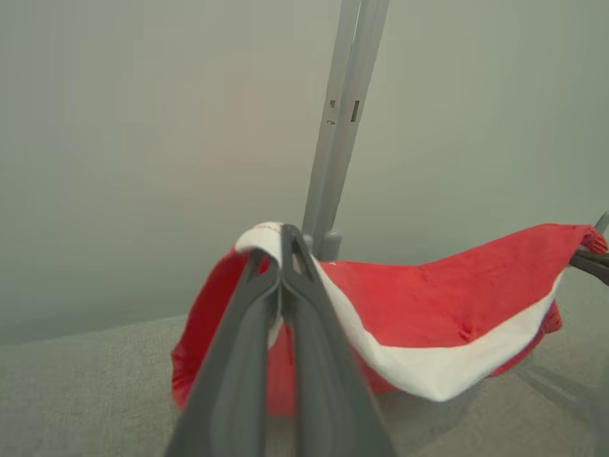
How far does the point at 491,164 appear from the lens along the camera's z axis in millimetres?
683

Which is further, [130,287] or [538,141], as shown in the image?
[538,141]

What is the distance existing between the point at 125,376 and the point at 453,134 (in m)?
0.633

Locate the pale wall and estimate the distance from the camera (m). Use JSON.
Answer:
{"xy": [50, 159], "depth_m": 0.354}

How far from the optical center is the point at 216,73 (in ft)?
1.265

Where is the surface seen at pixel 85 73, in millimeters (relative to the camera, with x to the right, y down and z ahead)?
(-257, -183, 324)

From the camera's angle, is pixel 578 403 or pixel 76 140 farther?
pixel 76 140

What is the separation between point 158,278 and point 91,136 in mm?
260

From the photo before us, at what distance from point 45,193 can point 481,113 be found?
73.1cm

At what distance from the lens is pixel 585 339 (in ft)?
1.158

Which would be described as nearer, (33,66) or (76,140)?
(33,66)

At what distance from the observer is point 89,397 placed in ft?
0.677

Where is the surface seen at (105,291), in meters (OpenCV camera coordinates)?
(-0.335, 0.108, 0.485)

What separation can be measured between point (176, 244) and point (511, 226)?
79.4cm

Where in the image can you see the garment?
(430, 298)

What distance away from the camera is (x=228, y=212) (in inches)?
19.78

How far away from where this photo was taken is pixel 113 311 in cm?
48.6

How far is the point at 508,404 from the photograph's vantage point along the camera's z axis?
264 mm

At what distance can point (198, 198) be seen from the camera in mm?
468
